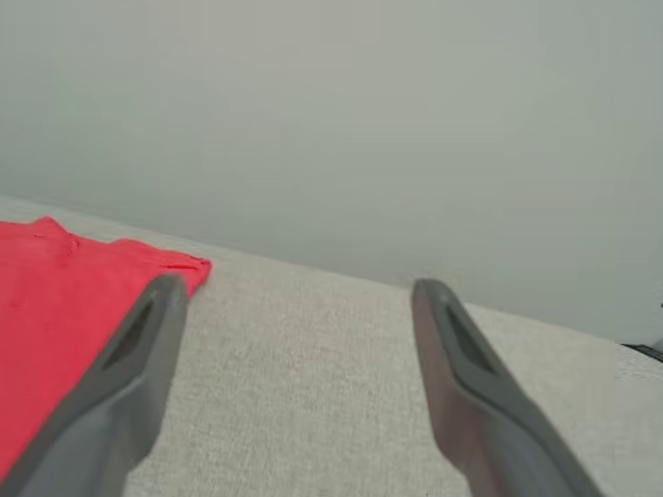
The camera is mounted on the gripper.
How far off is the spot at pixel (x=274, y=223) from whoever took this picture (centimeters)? 65.9 centimeters
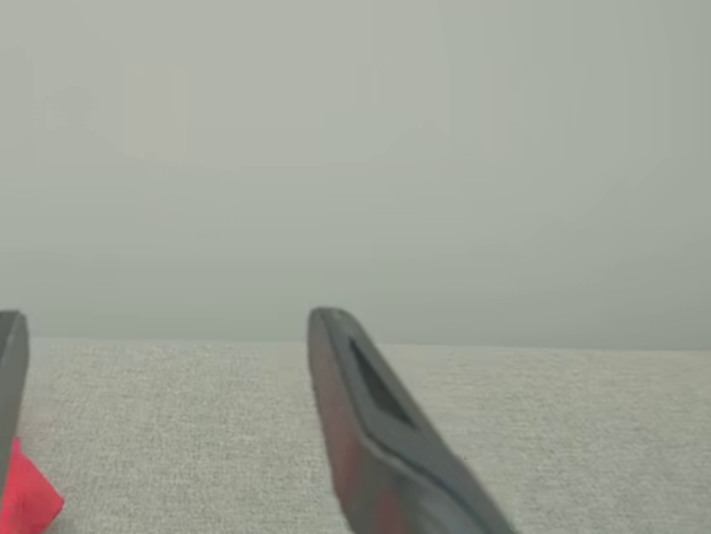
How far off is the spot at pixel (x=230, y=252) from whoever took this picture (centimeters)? 70.6 centimeters
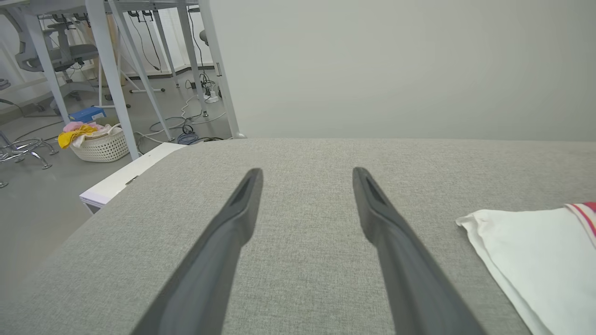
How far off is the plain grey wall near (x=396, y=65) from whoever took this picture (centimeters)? 53.0 centimeters
